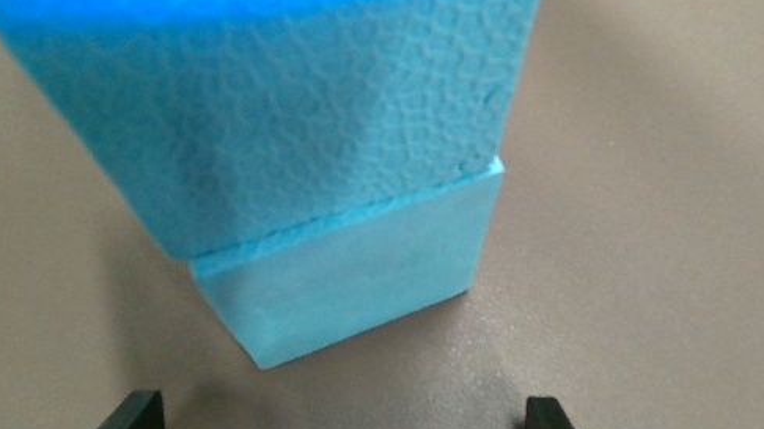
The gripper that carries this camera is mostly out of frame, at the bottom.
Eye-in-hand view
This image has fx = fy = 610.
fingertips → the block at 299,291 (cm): 5.5
